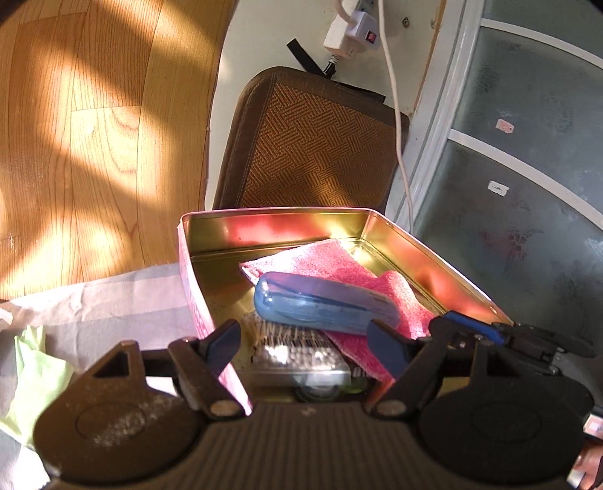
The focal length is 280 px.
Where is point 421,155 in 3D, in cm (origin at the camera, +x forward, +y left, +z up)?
(51.8, -23.2, 21.1)

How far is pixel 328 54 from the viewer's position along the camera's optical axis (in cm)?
33.1

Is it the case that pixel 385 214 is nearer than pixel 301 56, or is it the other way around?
pixel 301 56

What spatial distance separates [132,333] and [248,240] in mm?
197

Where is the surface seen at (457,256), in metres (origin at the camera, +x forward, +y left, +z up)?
(0.505, -0.297, 0.003)

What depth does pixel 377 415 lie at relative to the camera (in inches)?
2.32

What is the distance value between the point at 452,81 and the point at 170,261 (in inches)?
23.32

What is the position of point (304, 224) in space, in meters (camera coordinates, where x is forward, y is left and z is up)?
(0.404, 0.005, 0.048)

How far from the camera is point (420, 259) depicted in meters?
0.385

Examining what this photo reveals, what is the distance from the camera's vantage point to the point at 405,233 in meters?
0.400

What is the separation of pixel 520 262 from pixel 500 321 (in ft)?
0.660

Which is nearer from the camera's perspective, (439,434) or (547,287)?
(439,434)

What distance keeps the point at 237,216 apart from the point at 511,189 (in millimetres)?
457

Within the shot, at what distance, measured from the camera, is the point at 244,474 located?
39 millimetres

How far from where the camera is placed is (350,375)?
207 mm

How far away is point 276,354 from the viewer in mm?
205

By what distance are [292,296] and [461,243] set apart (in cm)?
40.8

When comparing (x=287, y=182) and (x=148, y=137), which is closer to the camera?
(x=148, y=137)

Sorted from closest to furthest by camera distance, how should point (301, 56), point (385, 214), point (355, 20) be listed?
point (355, 20)
point (301, 56)
point (385, 214)

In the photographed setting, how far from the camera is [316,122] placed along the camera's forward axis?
368mm

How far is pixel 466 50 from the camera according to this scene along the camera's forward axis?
1.217 feet

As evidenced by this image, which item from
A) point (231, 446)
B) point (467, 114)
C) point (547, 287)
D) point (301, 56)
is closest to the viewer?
point (231, 446)

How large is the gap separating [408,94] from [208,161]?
0.411m
